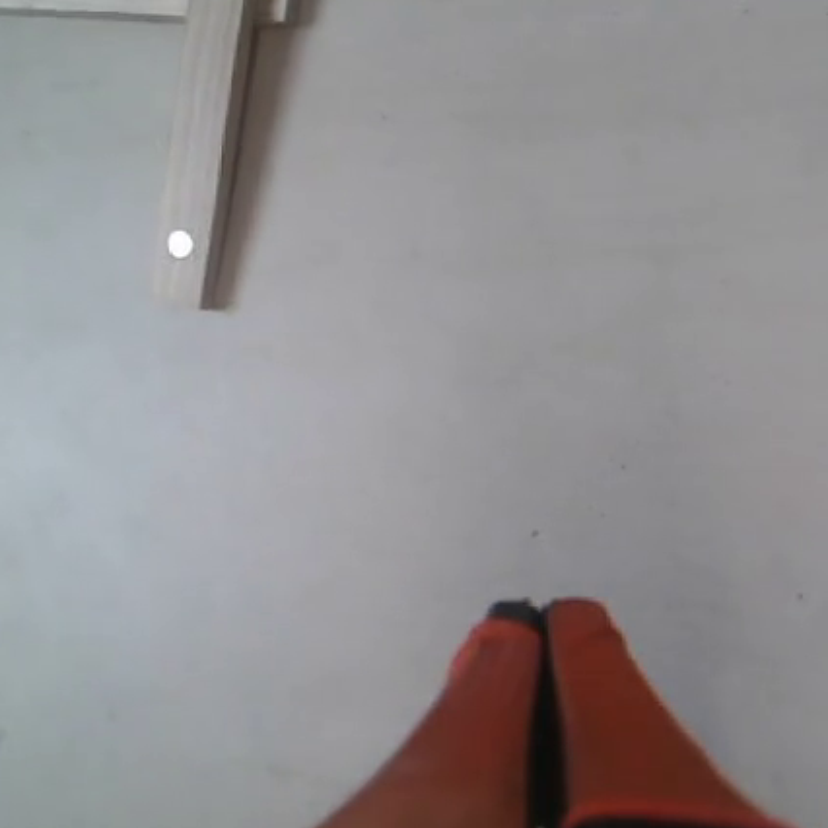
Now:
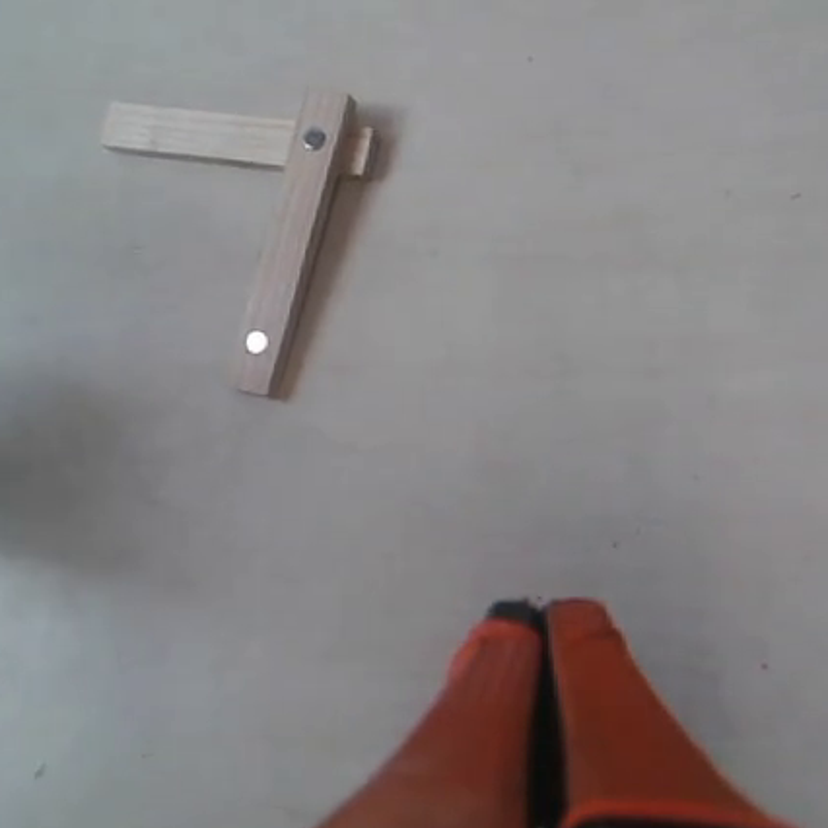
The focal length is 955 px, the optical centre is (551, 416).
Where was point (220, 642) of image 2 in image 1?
[178, 594]
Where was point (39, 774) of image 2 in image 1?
[0, 744]
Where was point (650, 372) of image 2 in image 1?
[654, 254]
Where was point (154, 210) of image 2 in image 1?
[40, 83]
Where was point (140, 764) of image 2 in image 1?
[107, 730]
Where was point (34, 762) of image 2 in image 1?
out of view
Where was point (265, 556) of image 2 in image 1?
[218, 496]
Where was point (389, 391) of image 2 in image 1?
[342, 294]
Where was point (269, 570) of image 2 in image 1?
[224, 511]
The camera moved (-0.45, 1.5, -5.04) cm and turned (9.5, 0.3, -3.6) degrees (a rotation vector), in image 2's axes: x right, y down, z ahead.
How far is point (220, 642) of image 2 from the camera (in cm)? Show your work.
Same point in image 1: (178, 594)
Lens distortion: small
Without the rotation = (178, 594) rotated by (-9.5, -0.3, 3.6) degrees = (139, 739)
Disparity in y = 739 - 642 = 97 px
Pixels from centre = 739 - 416 = 323 px
Depth = (focal length * move down - pixels from centre * move ahead) / disparity = (955 * 1.5 - 323 * (-5.04)) / 97 = (1432.5 - (-1627.92)) / 97 = 3060.42 / 97 = 31.6 cm
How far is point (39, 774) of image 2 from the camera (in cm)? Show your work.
Same point in image 1: (0, 744)
Lens distortion: small
Without the rotation = (0, 744) rotated by (-9.5, -0.3, 3.6) degrees = (-73, 895)
Disparity in y = 895 - 774 = 121 px
Pixels from centre = 895 - 416 = 479 px
Depth = (focal length * move down - pixels from centre * move ahead) / disparity = (955 * 1.5 - 479 * (-5.04)) / 121 = (1432.5 - (-2414.16)) / 121 = 3846.66 / 121 = 31.8 cm
